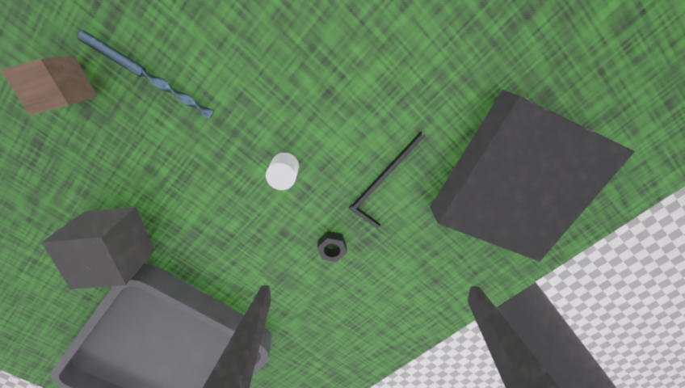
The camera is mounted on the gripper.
Q1. From the tray at 152,337, how far is the hex key at 381,178, in centimeters? Just the number.
A1. 24.6

Q2. Distance of the cube at 100,248 relative to the box at 526,177, in centimeters? Just the number.
A2. 26.3

Q3. the depth at the nut at 332,252, in centimeters? Just the number.
A3. 24.5

Q4. how about pixel 317,256, is it farther than 10 cm from the camera
(yes/no)
A4. Yes

Q5. distance from camera to the cube at 100,248, in centimeters? Just the number.
A5. 20.1

Q6. Camera-wise, the box at 526,177 or the tray at 152,337, which is closer?
A6. box

Q7. Tell me the distance from the viewpoint to the block at 49,83. Give it in centimeters. Just the number.
A7. 17.1

Q8. How far back from the lens is the cap at 282,171, in centimeters? Just the number.
A8. 20.0

